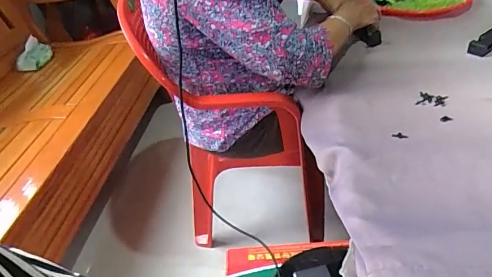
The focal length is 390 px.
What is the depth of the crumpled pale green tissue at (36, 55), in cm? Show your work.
Edges: (36, 38), (18, 70)
Actual size ≈ 15.7 cm
Size in the image = √((36 − 18)² + (70 − 38)²) = 37 px
Depth = focal length × actual size ÷ size in the image = 390 × 15.7 ÷ 37 = 165.5 cm
